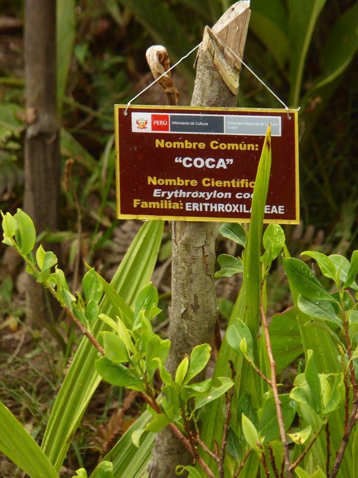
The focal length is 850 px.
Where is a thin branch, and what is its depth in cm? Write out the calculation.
Position in the image: (64, 307)
Edge pixels: (14, 241), (103, 355)
Span in pixels = sqrt((103 - 14)**2 + (355 - 241)**2) = 145 px
Real span ~ 21.9 cm
Distance = focal length * real span / span in pixels = 850 * 21.9 / 145 = 128.4 cm
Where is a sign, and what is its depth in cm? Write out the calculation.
Position in the image: (204, 162)
Edge pixels: (116, 159), (297, 166)
Span in pixels = sqrt((297 - 116)**2 + (166 - 159)**2) = 181 px
Real span ~ 30.0 cm
Distance = focal length * real span / span in pixels = 850 * 30.0 / 181 = 140.9 cm
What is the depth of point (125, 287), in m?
1.609
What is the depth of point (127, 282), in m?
1.614
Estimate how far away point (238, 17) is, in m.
1.374
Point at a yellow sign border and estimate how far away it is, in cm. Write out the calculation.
Position in the image: (206, 219)
Edge pixels: (116, 158), (299, 172)
Span in pixels = sqrt((299 - 116)**2 + (172 - 158)**2) = 184 px
Real span ~ 30.1 cm
Distance = focal length * real span / span in pixels = 850 * 30.1 / 184 = 139.0 cm
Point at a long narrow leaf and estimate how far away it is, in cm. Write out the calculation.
Position in the image: (243, 312)
Edge pixels: (203, 475), (269, 133)
Span in pixels = sqrt((269 - 203)**2 + (475 - 133)**2) = 348 px
Real span ~ 54.2 cm
Distance = focal length * real span / span in pixels = 850 * 54.2 / 348 = 132.4 cm
